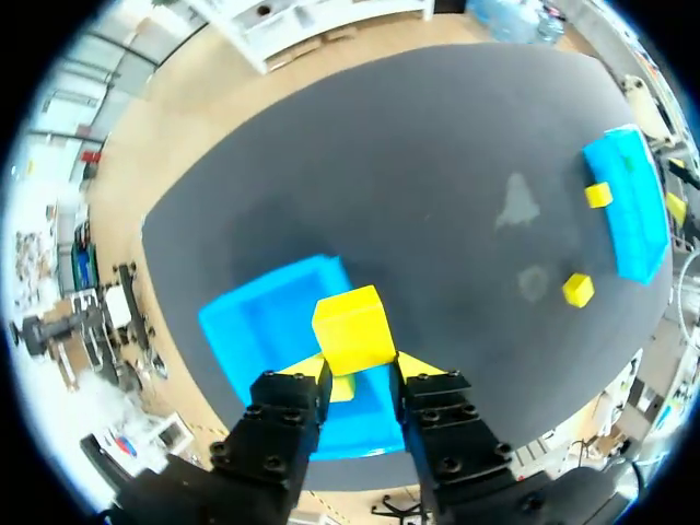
Operator: How far is it from point (475, 368) over to the slightly tilted yellow cube at (353, 326)?
Robot: 22.8 centimetres
Operator: For my depth test, please say which of point (401, 216) and the slightly tilted yellow cube at (353, 326) is the farther object.
Robot: point (401, 216)
Operator: How long would a straight line from point (401, 216) to point (359, 442) be?
Robot: 26.9 centimetres
Operator: Which is nearer in depth, point (378, 450) or point (308, 377)?
Robot: point (308, 377)
Operator: Estimate how far from the lens point (359, 442) is.
Robot: 21.8 centimetres
Operator: From the camera's point of view, is point (475, 368) more than 20 centimetres away?
Robot: yes
